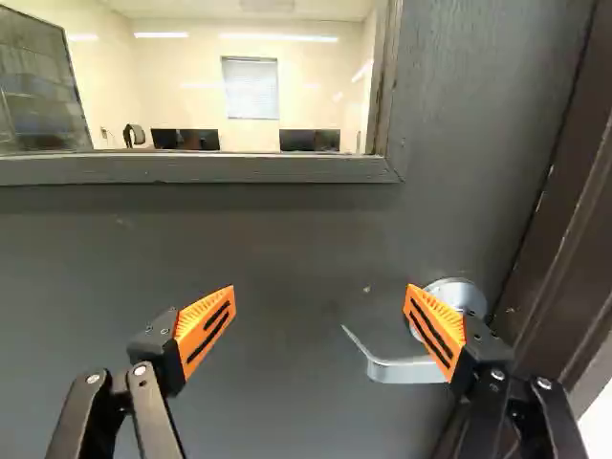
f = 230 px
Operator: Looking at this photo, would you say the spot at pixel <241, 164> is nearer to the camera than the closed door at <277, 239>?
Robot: Yes
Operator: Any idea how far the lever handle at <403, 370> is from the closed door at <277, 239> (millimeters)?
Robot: 160
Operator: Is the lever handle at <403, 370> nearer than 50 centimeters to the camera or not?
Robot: Yes
